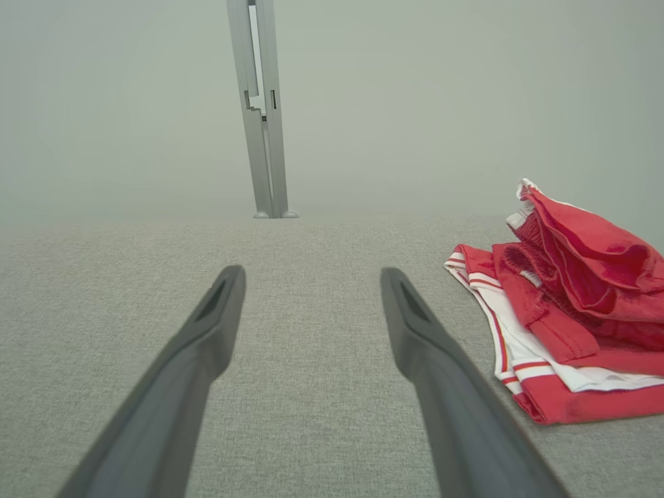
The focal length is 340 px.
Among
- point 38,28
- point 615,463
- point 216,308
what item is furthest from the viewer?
point 38,28

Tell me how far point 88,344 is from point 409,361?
0.29 meters

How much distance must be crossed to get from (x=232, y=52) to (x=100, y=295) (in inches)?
20.57

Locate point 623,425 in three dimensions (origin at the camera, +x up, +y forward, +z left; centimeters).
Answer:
(-11.4, 22.9, -18.8)

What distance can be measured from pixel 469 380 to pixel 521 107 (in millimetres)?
755

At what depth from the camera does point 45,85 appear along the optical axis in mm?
650

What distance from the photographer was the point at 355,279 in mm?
350

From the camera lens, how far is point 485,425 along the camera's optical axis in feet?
0.21

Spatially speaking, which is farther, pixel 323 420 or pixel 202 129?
pixel 202 129

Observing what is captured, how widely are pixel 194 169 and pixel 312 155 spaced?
273 millimetres

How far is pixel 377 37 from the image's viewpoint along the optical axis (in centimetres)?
61.8

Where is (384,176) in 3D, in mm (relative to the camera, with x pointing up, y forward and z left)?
(157, 755, -113)

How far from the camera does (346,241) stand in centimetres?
42.2

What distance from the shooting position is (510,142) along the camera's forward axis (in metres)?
0.71

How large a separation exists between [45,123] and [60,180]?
13.8 cm

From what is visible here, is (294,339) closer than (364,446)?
No

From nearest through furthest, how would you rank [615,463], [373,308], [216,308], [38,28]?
[216,308]
[615,463]
[373,308]
[38,28]

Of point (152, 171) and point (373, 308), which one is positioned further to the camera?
point (152, 171)

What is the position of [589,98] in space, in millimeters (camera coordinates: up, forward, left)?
(284, 671, -485)

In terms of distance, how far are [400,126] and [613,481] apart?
2.058 ft

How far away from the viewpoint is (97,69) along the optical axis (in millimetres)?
638

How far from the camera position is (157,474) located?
2.04 inches

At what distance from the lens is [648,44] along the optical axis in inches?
24.49
